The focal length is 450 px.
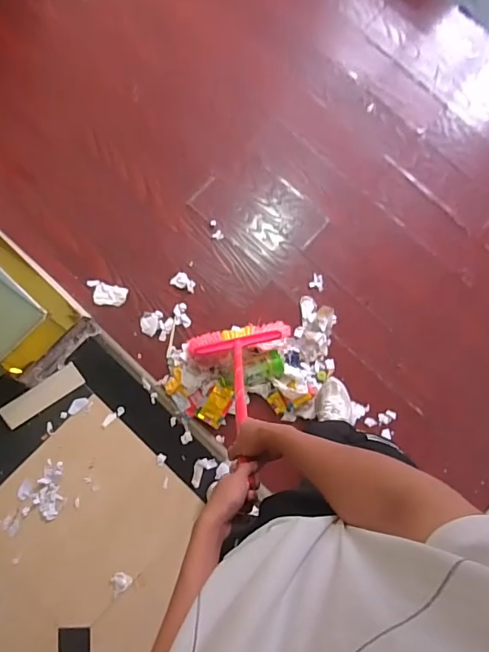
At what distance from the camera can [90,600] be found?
119.8 cm

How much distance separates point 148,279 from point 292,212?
1.651ft

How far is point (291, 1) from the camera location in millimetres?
1639

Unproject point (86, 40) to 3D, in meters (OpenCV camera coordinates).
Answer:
(-0.512, -0.882, 1.599)

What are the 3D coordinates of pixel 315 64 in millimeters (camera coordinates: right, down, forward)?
(209, -776, 1574)

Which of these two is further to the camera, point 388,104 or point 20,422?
point 388,104

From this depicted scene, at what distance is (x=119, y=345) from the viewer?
1405mm

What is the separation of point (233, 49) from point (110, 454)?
4.328ft

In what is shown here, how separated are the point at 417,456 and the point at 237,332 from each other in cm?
65.5

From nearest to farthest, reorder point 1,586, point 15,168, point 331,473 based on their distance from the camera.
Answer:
point 331,473 < point 1,586 < point 15,168

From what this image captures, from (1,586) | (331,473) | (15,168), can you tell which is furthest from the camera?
(15,168)

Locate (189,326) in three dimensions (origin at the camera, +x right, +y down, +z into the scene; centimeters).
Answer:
(-17.7, 1.6, 142.5)

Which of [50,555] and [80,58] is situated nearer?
[50,555]

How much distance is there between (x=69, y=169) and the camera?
4.953 ft

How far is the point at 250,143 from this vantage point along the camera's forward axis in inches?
59.97

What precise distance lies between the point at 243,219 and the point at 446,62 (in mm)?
778

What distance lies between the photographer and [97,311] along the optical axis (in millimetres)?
1414

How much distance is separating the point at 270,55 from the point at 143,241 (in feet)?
2.290

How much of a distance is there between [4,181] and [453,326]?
145.3 centimetres

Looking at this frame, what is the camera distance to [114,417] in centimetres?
134.9

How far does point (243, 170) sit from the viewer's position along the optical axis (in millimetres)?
1516

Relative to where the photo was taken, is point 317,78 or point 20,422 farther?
point 317,78

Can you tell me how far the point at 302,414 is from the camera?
1351 mm
